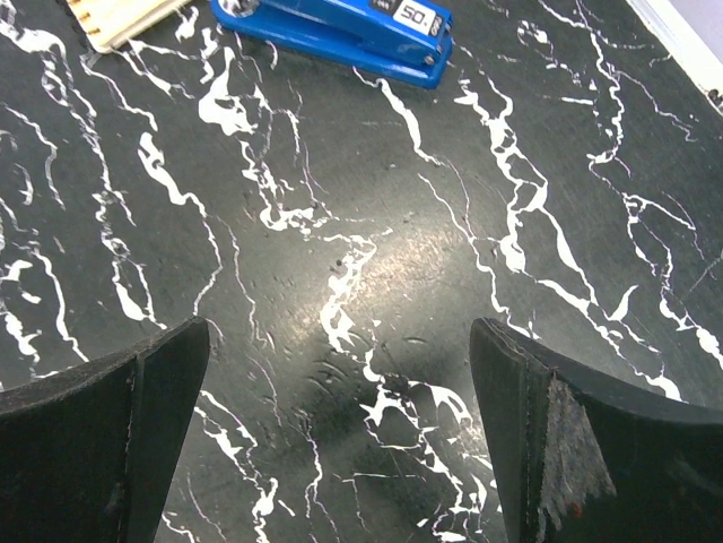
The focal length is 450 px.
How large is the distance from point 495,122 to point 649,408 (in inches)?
8.56

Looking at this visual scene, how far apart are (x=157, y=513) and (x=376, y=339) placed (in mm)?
153

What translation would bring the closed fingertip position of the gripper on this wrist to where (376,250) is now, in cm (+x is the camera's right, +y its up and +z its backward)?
(1.6, 3.1, -10.5)

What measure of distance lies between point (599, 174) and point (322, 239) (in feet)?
0.527

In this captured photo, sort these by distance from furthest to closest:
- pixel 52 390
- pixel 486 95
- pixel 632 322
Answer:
pixel 486 95, pixel 632 322, pixel 52 390

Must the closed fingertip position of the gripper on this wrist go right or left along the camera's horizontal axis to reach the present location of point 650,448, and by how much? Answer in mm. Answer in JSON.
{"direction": "right", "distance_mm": 48}

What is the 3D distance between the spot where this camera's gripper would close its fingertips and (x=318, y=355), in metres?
0.106

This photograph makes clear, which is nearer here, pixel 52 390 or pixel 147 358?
pixel 52 390

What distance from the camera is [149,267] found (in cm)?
26.4

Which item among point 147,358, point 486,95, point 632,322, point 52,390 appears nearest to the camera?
point 52,390

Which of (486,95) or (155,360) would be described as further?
(486,95)

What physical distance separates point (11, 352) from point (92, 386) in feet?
0.796

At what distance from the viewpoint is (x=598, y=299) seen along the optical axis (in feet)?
0.789

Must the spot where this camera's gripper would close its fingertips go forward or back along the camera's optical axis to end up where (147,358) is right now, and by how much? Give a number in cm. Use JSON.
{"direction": "back", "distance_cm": 4.6}

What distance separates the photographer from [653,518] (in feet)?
0.210

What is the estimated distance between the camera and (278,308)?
0.255 metres

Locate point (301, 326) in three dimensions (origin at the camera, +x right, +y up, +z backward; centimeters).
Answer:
(-3.5, -2.9, -25.3)

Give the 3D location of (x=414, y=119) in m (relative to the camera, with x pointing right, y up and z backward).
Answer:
(0.030, 0.092, -0.261)

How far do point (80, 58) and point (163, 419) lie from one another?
28.1cm

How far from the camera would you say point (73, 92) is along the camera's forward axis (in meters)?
0.282

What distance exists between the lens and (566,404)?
0.273 ft

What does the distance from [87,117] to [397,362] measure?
0.247 meters

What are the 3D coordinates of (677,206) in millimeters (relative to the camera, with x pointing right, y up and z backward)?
(174, 38, -243)

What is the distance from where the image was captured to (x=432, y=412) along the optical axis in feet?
0.792

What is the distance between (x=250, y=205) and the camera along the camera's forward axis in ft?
0.864

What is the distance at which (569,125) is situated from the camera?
25.3cm

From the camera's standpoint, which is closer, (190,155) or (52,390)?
(52,390)
